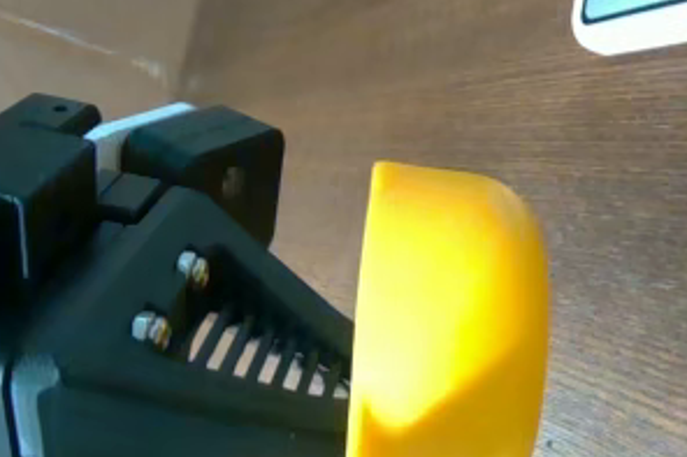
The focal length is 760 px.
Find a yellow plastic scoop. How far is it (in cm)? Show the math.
Position in the image: (451, 295)
Edge pixels: (353, 357), (543, 368)
Size in the image = sqrt((543 - 353)**2 + (368 - 357)**2) = 190 px
Actual size ~ 2.5 cm
Depth = focal length * actual size / size in the image = 760 * 2.5 / 190 = 10.0 cm
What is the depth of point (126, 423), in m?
0.117
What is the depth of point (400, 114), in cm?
37.0
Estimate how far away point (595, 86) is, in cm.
25.2
